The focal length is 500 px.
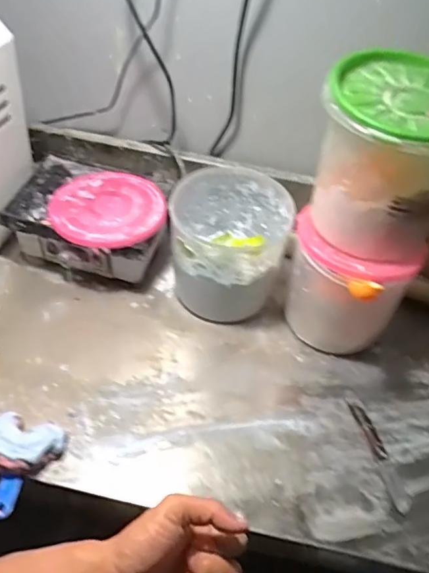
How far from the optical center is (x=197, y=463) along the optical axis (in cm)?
56.7

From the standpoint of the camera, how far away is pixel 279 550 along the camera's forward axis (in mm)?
529

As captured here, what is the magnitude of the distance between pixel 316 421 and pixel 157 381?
0.674 feet

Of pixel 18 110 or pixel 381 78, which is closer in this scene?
pixel 381 78

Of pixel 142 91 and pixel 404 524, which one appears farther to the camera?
pixel 142 91

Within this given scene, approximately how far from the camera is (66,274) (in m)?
0.734

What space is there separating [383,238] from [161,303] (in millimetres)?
328

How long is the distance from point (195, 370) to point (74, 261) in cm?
23.4

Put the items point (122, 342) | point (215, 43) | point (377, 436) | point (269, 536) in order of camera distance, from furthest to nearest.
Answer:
1. point (215, 43)
2. point (122, 342)
3. point (377, 436)
4. point (269, 536)

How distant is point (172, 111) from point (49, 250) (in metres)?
0.274

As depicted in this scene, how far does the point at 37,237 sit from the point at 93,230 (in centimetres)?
8.9

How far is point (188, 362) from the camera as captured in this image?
65.5 cm

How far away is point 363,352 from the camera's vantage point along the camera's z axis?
26.82 inches

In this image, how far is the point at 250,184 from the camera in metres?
0.684

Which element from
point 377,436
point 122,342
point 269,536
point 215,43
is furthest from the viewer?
point 215,43

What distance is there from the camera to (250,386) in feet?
2.095

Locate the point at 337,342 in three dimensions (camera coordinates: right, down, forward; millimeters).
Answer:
(165, 75, 657)

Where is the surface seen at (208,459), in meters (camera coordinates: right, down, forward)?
(-0.007, 0.201, 0.570)

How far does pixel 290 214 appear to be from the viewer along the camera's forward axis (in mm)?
656

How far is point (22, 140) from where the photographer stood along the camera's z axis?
2.429 feet

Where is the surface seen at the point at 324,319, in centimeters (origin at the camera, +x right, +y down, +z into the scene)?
(14.2, 4.3, 63.7)

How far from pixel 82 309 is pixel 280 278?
0.941ft

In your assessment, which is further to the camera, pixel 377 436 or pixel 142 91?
pixel 142 91
